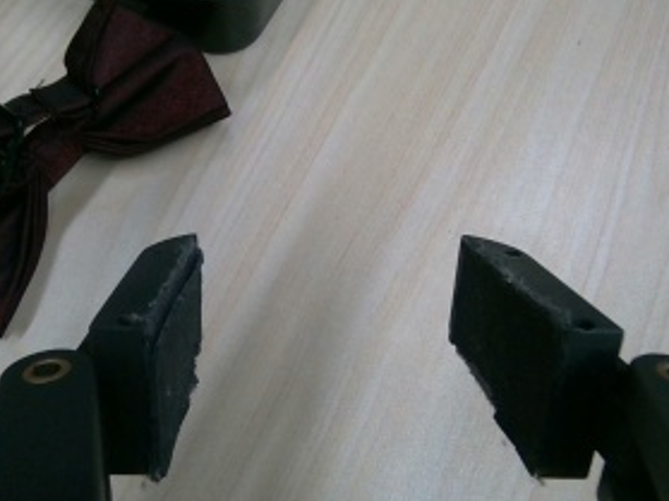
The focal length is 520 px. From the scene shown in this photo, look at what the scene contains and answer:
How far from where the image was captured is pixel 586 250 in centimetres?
19.5

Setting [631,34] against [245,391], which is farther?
[631,34]

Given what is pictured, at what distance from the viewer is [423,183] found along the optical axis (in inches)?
7.57

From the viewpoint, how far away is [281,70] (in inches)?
7.68

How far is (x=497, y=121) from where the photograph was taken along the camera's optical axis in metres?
0.203

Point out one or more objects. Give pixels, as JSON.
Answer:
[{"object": "dark red bow tie", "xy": [13, 183]}]

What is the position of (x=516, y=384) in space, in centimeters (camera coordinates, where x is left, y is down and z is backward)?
(-2.8, 2.1, -8.4)

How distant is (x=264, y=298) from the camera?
173 millimetres

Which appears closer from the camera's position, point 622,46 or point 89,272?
point 89,272

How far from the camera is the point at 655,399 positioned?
0.217 ft

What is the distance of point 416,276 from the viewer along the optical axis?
0.600 feet

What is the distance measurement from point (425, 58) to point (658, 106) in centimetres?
9.4

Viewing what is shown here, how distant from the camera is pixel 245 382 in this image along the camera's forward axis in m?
0.165

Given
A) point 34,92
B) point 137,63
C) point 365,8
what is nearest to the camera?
point 34,92

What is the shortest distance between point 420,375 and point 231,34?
13.5cm

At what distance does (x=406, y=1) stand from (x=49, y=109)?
143mm

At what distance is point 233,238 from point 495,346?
108mm

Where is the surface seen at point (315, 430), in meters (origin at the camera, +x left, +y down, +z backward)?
(0.006, 0.057, -0.165)
